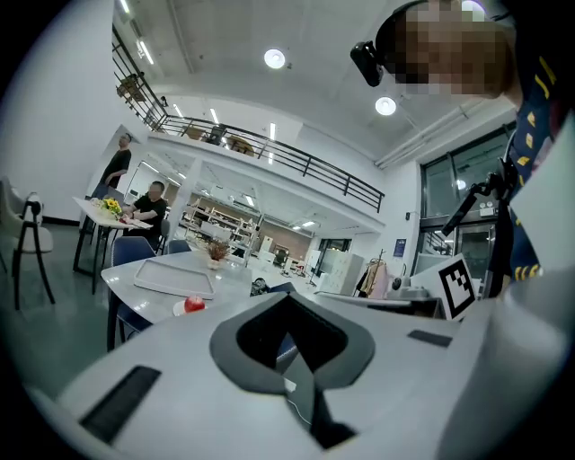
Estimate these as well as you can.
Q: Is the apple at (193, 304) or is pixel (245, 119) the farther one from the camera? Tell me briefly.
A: Pixel (245, 119), I'd say.
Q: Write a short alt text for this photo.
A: Fisheye view from a gripper in a bright, high-ceilinged room with white tables, a railed upper level and several people.
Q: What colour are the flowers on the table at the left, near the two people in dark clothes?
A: The flowers are yellow.
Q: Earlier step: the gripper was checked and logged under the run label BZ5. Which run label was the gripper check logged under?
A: Run label BZ5
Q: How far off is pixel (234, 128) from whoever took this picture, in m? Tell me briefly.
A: Maybe 3.21 metres.
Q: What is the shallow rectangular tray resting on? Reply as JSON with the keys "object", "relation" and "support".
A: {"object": "tray", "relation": "on", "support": "white table"}
